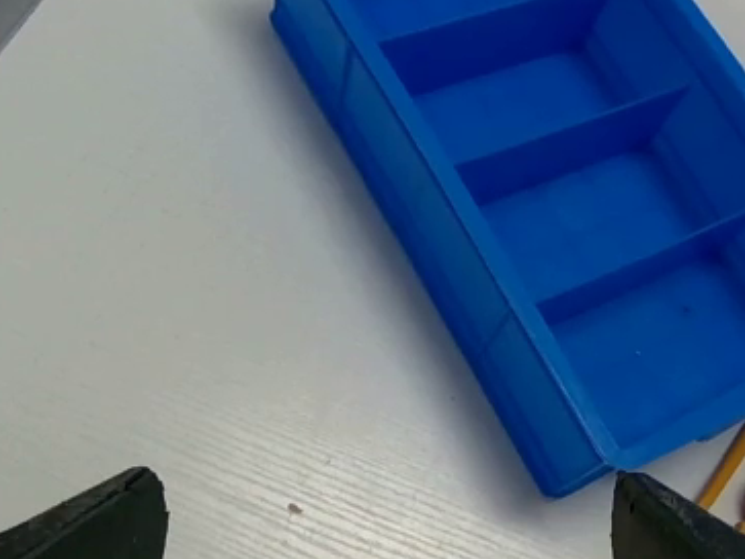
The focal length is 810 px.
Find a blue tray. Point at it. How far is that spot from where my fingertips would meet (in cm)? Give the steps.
Where the fingertips would meet: pixel (384, 489), depth: about 14.9 cm
Blue tray: pixel (641, 268), depth: about 43.4 cm
Forward = object depth - fingertip depth = 43.4 - 14.9 = 28.5 cm
Right of the fingertips: about 12.8 cm
Down from the fingertips: about -8.7 cm
Total distance = sqrt(forward^2 + right^2 + down^2) = sqrt(28.5^2 + 12.8^2 + (-8.7)^2) = 32.4 cm
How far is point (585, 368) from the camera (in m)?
0.448
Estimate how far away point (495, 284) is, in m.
0.362
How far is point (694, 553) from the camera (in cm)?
10.4
